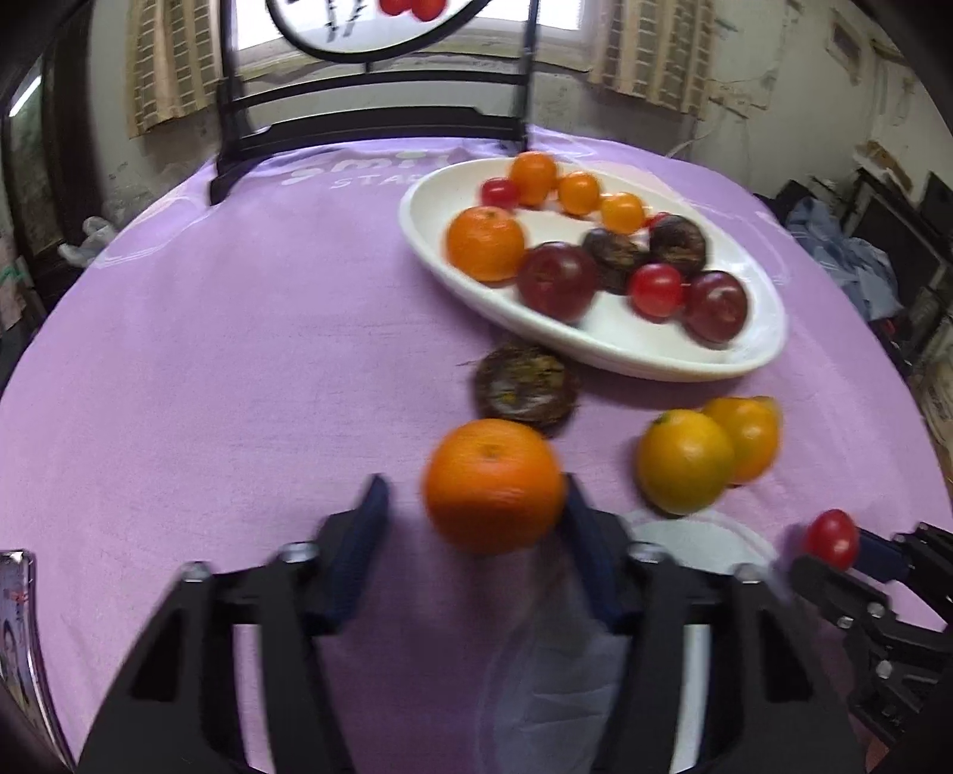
Q1. Is the width of the tangerine located at x=494, y=486 above 2 cm? Yes or no?
A1. yes

Q2. From the camera, how far is the tangerine located at x=494, y=486? No need to be exact.
A2. 9 cm

